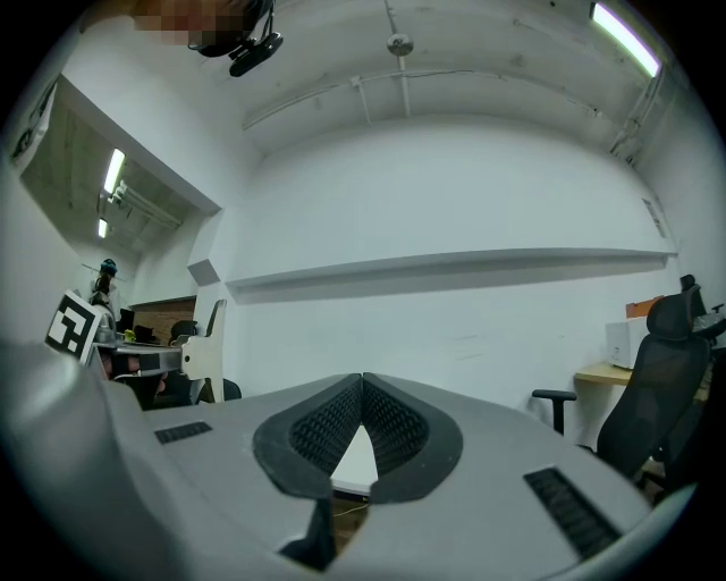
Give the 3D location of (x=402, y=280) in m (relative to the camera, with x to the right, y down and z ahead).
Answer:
(0.227, -0.051, 0.960)

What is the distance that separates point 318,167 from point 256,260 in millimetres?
924

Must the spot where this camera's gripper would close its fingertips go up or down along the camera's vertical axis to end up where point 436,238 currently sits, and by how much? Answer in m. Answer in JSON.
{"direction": "up", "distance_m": 0.313}

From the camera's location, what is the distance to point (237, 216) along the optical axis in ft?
4.201

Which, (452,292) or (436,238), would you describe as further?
(452,292)

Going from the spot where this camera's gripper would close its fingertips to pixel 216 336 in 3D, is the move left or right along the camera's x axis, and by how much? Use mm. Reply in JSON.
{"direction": "left", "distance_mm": 204}

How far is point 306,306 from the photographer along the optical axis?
1067 mm

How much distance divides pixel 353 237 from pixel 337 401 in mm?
923

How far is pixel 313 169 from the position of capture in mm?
1251

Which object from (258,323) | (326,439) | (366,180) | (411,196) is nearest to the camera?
(326,439)

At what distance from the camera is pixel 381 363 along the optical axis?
2.854 feet

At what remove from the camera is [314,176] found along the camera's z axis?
1212 millimetres

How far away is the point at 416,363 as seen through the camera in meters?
0.827

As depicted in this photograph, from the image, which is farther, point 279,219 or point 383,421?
point 279,219

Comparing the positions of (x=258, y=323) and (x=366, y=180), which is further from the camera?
(x=258, y=323)

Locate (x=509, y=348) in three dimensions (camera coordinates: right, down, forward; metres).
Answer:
(0.784, 0.315, 0.716)

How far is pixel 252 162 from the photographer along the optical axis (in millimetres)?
1506

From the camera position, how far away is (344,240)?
94.5 cm

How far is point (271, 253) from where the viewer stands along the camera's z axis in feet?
3.513

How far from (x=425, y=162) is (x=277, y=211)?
3.799 ft

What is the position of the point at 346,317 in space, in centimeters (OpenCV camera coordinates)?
(-9.3, 16.0, 98.6)

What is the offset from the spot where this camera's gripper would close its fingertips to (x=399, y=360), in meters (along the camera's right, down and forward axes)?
(0.204, 0.319, 0.746)

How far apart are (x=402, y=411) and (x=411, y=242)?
86.0 centimetres

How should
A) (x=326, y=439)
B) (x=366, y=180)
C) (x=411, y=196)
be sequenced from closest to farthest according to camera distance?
(x=326, y=439)
(x=411, y=196)
(x=366, y=180)

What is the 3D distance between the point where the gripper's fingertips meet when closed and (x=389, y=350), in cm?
83.3

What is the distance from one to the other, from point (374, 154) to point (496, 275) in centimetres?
121.1

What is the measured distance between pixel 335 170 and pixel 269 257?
0.828 metres
